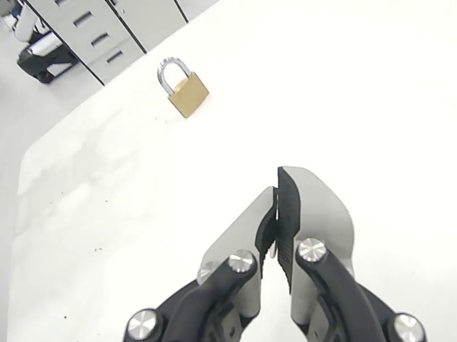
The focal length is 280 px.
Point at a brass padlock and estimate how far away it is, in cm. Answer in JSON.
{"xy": [190, 92], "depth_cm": 31.3}
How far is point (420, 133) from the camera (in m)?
0.192
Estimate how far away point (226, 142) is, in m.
0.266
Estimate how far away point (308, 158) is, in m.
0.218
